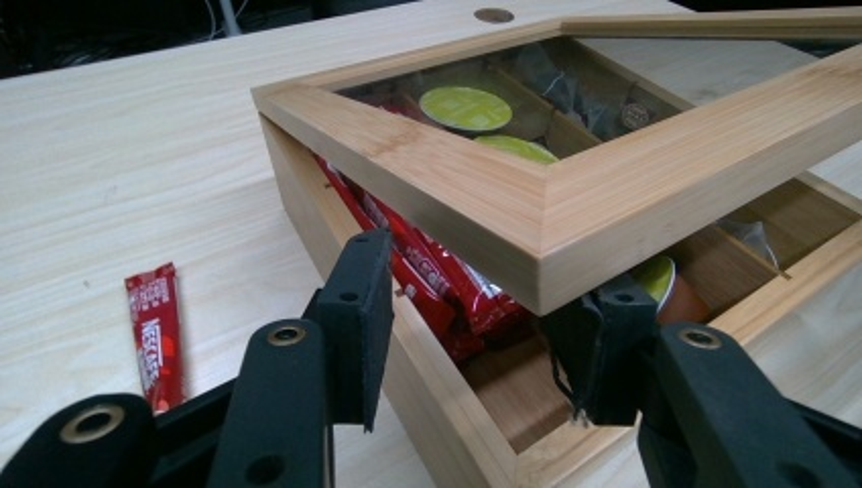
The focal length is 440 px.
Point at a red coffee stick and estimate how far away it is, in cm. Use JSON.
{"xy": [151, 287], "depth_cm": 24.1}
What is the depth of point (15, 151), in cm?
33.3
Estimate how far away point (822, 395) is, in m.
0.222
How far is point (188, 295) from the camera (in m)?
0.249
